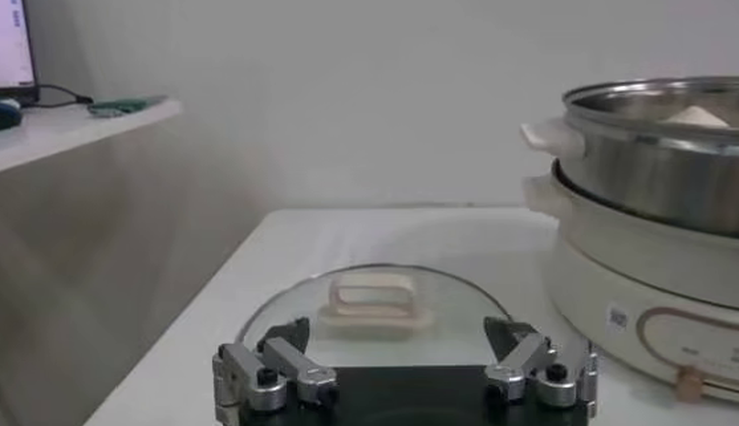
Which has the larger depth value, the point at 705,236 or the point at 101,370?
the point at 101,370
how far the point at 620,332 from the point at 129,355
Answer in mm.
1040 millimetres
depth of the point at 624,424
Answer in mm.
332 millimetres
